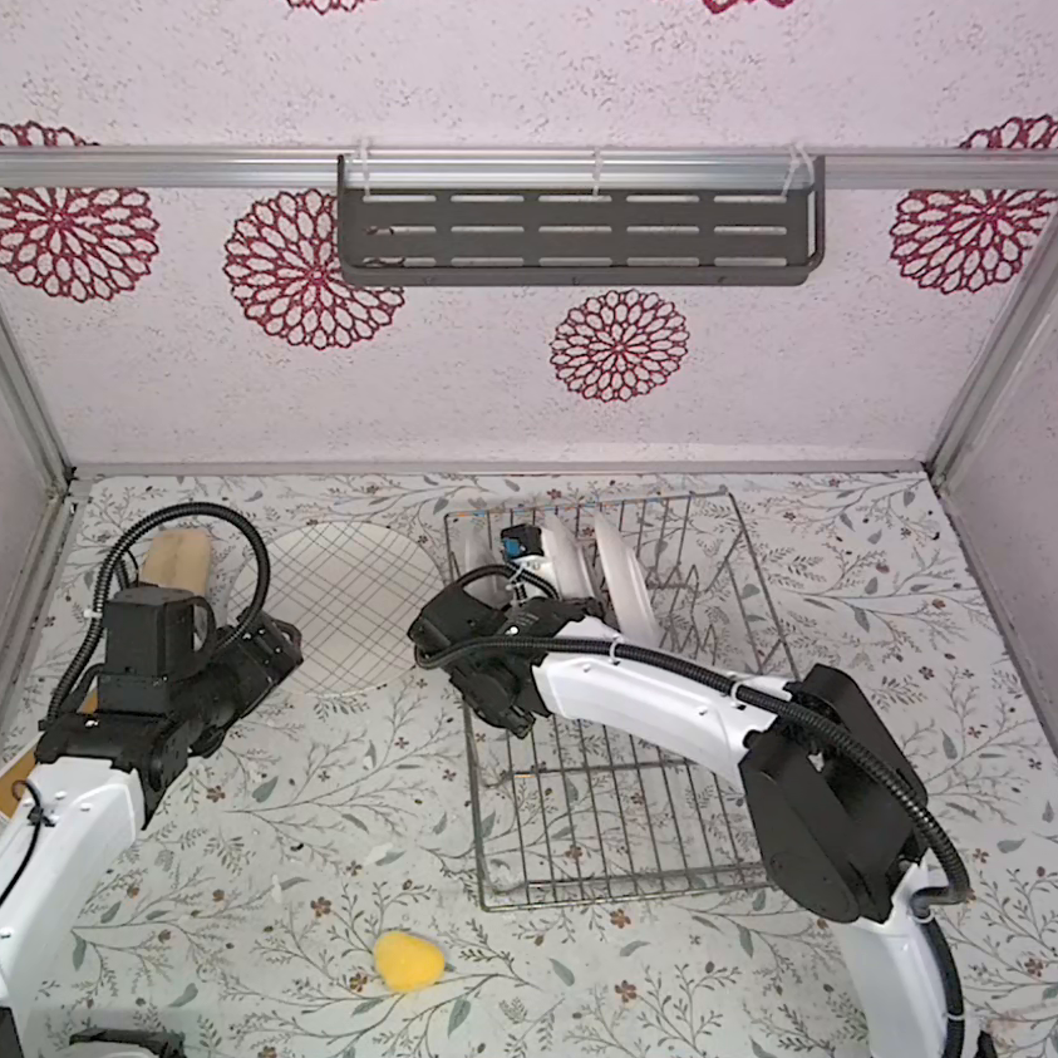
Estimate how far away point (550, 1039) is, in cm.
80.7
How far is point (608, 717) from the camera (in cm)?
64.6
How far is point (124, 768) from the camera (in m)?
0.58
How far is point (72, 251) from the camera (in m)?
1.02
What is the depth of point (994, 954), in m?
0.85
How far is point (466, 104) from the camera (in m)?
0.91
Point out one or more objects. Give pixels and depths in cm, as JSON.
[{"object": "yellow sponge piece", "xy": [407, 961], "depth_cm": 82.9}, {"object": "yellow wooden tray", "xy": [0, 791], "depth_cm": 89.2}, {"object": "tan oblong sponge block", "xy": [177, 559], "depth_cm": 108.9}]
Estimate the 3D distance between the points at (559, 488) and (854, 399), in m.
0.40
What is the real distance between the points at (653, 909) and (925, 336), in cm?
75.6
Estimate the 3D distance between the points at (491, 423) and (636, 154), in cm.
39.6
